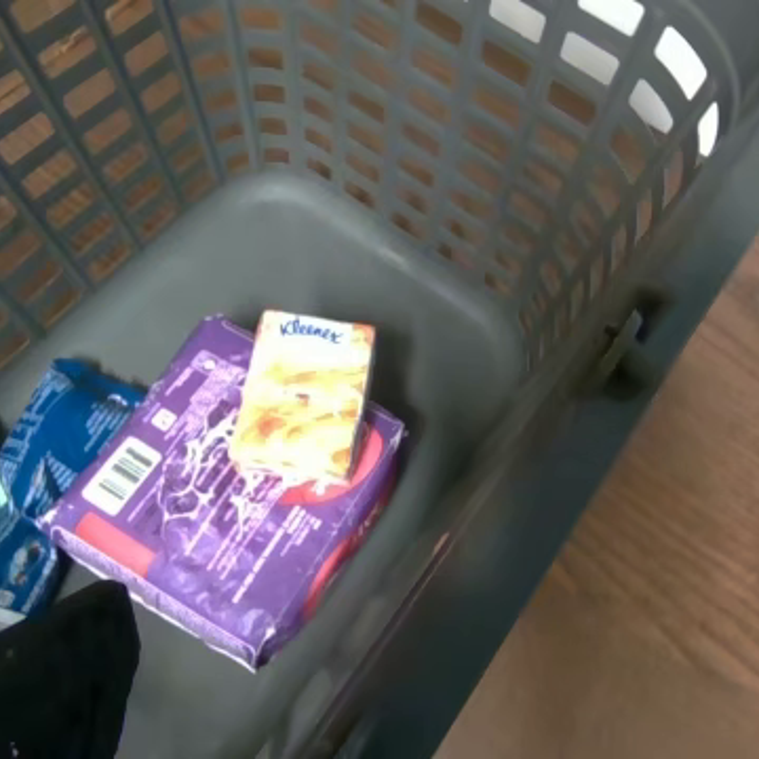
(1) Suppose the yellow Kleenex pack and the blue packet located at (45, 431) switched positions. On which side of the yellow Kleenex pack would the blue packet located at (45, 431) then be, left or right?
Solution: right
(2) If a finger tracing straight across the picture must touch the purple packet located at (232, 507) before the blue packet located at (45, 431), does it start from the left or right?
Solution: right
